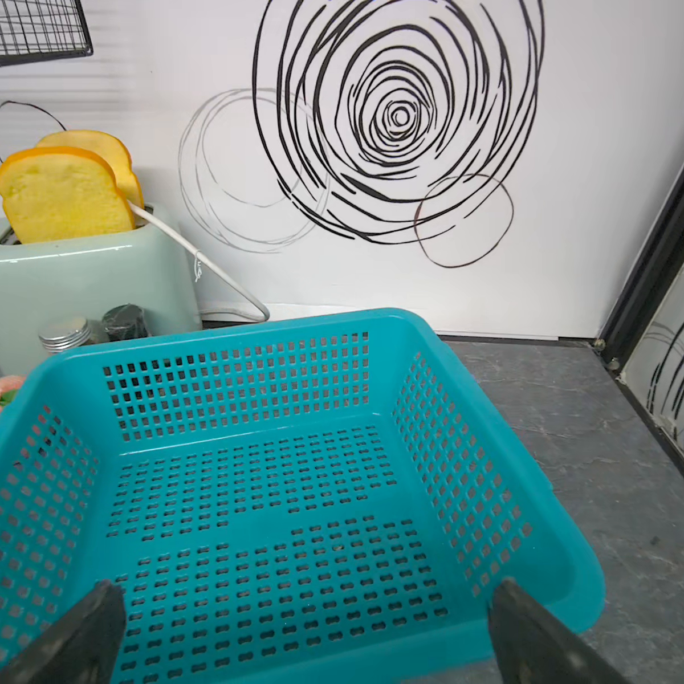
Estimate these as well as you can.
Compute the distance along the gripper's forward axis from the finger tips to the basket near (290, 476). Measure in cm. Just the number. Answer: 20.3
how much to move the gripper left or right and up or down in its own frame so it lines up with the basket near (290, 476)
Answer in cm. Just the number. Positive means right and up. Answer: [-1.8, -17.7]
